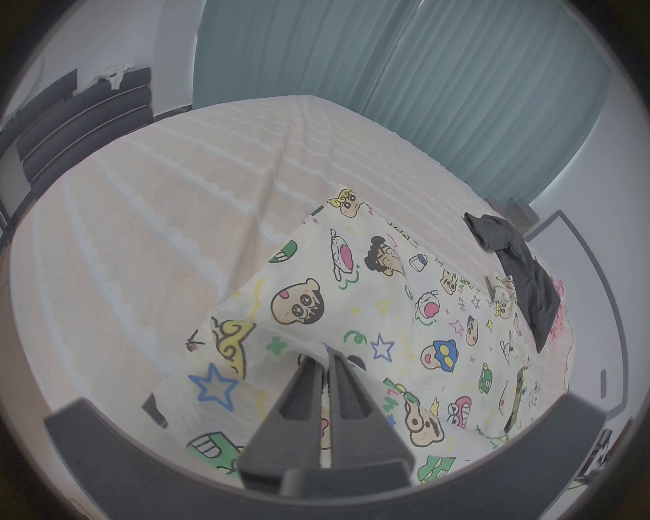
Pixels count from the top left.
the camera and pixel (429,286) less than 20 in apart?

Yep

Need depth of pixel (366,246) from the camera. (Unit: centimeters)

20.7 cm

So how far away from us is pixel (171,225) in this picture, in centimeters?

13.9 cm

